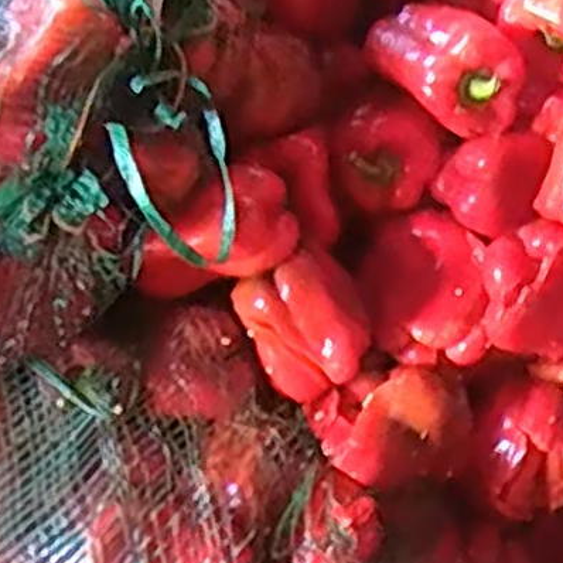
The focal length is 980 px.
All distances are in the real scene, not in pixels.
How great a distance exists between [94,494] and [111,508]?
0.049 feet

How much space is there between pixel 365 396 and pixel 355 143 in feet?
0.588

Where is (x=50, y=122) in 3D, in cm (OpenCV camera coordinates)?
(-12.9, -8.9, 56.5)

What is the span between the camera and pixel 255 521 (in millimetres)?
615

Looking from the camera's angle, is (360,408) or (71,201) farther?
(360,408)

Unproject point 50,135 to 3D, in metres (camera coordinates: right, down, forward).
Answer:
(-0.129, -0.082, 0.564)

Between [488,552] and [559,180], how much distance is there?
0.869 ft

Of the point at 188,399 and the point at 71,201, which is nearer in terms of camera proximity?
the point at 71,201

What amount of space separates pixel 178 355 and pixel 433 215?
20.4 centimetres

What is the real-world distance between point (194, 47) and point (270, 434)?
0.253 metres

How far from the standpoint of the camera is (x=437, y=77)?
645 millimetres

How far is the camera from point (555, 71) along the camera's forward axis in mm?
669

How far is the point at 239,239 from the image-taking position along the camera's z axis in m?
0.611

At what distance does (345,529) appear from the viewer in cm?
60.6

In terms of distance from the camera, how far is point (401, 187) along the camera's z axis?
69.4 centimetres

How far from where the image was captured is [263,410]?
673 mm

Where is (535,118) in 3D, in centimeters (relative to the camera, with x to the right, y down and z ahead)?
(17.9, -11.5, 67.8)

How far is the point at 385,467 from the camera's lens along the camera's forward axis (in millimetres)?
640

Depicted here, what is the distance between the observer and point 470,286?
26.42 inches

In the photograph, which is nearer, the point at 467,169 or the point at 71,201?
the point at 71,201

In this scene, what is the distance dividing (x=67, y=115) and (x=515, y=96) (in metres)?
0.298
